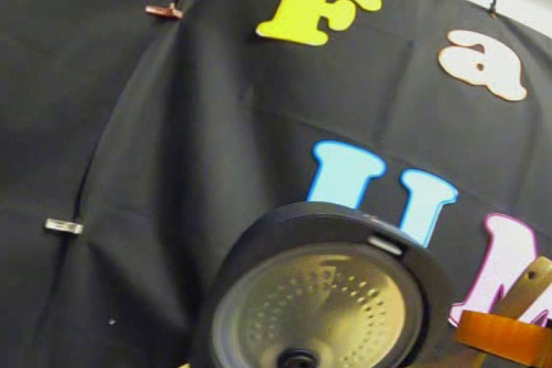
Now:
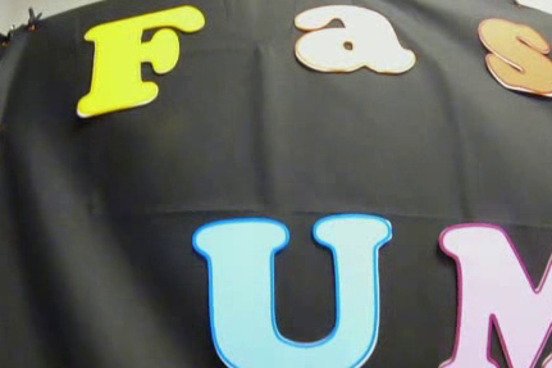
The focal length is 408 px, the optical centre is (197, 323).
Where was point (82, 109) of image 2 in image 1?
[261, 30]
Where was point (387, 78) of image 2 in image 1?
[498, 100]
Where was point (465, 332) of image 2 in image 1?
[478, 289]
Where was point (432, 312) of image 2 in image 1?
[462, 264]
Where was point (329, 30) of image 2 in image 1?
[471, 50]
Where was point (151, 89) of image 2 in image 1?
[322, 37]
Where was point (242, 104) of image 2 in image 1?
[388, 73]
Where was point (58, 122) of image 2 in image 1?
[234, 31]
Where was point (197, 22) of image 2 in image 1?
[375, 5]
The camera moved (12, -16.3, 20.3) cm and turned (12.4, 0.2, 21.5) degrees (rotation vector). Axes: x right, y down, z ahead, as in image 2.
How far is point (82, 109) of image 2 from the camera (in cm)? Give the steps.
Same point in image 1: (261, 30)
Lens distortion: too large to triangulate
Estimated depth ≈ 75.2 cm
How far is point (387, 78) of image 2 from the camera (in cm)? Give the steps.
Same point in image 1: (498, 100)
Lens distortion: too large to triangulate
Estimated depth ≈ 55.4 cm
